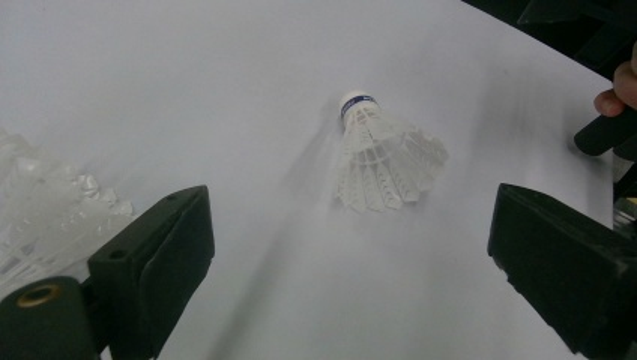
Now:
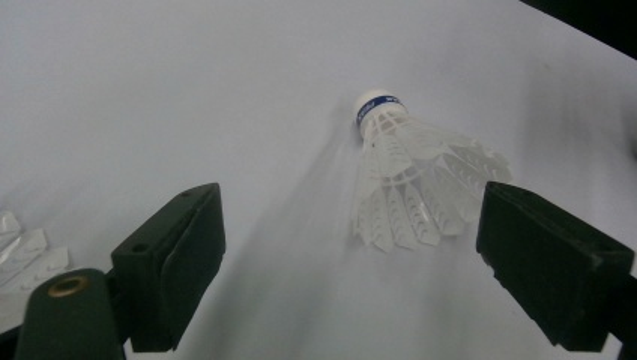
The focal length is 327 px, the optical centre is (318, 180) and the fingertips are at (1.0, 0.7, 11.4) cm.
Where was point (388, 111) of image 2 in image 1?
[364, 107]
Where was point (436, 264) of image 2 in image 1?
[398, 222]
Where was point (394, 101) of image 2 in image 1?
[369, 100]
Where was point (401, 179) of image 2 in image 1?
[374, 159]
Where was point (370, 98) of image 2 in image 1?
[351, 97]
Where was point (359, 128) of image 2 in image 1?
[343, 120]
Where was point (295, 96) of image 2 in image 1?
[293, 94]
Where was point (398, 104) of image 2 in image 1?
[373, 102]
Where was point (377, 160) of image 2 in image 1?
[351, 143]
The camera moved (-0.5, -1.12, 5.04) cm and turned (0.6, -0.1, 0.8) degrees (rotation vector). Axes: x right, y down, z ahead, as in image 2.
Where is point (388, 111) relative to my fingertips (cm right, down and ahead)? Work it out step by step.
Same point in image 1: (364, 107)
Lens distortion: small
Corrected for the turn = (364, 107) rotated by (-0.6, 0.1, -0.8) degrees = (363, 110)
Parallax in x = 363 − 388 = -25 px
Pixels from centre = 363 − 318 = 45 px
Depth = (focal length × move right − pixels from centre × move ahead) / parallax = (327 × (-0.5) − 45 × 5.04) / (-25) = (-163.5 − 226.8) / (-25) = -390.3 / (-25) = 15.6 cm
Right of the camera = (x − centre x) × depth / focal length = (388 − 318) × 15.6 / 327 = 3.3 cm
Down from the camera = (y − centre y) × depth / focal length = (111 − 180) × 15.6 / 327 = -3.3 cm
Offset = (right, down, depth) − fingertips = (3.3, -3.3, 15.6) − (1.0, 0.7, 11.4) = (2.3, -4.0, 4.2) cm
Would closing now pinch that exact spot? no
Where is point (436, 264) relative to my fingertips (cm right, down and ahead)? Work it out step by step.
Same point in image 1: (398, 222)
Lens distortion: small
Corrected for the turn = (398, 222) rotated by (-0.6, 0.1, -0.8) degrees = (399, 224)
Parallax in y = 224 − 264 = -40 px
Pixels from centre = 224 − 180 = 44 px
Depth = (focal length × move down − pixels from centre × move ahead) / parallax = (327 × (-1.12) − 44 × 5.04) / (-40) = (-366.24 − 221.76) / (-40) = -588 / (-40) = 14.7 cm
Right of the camera = (x − centre x) × depth / focal length = (436 − 318) × 14.7 / 327 = 5.3 cm
Down from the camera = (y − centre y) × depth / focal length = (264 − 180) × 14.7 / 327 = 3.8 cm
Offset = (right, down, depth) − fingertips = (5.3, 3.8, 14.7) − (1.0, 0.7, 11.4) = (4.3, 3.1, 3.3) cm
Would closing now pinch that exact spot? no
